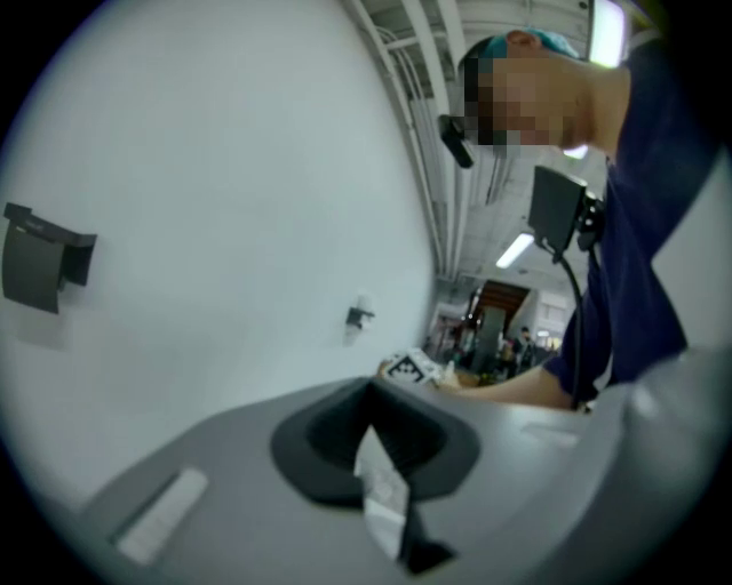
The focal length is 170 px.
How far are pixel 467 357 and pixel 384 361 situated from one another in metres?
2.97

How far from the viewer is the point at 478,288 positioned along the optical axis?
3.98 meters

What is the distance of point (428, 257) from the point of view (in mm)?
2647

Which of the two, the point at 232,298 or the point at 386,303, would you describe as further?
the point at 386,303

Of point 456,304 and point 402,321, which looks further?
point 456,304

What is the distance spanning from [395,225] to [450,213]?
1.02m

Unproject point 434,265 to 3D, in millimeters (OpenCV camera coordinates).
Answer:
(1291, -510, 3193)

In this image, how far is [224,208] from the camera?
335mm

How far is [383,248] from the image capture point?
1199 millimetres

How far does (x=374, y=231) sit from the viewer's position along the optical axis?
1034 mm

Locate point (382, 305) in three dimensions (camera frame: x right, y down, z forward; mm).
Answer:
(122, 113, 1389)

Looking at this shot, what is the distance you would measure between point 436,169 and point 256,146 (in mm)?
1646

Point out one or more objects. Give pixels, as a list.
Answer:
- marker cube [411, 369]

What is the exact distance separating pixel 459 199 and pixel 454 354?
344.7 cm

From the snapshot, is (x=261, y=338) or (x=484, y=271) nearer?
(x=261, y=338)

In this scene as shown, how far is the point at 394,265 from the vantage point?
143.6 centimetres

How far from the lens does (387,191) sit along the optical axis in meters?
1.08

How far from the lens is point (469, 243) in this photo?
8.889 ft
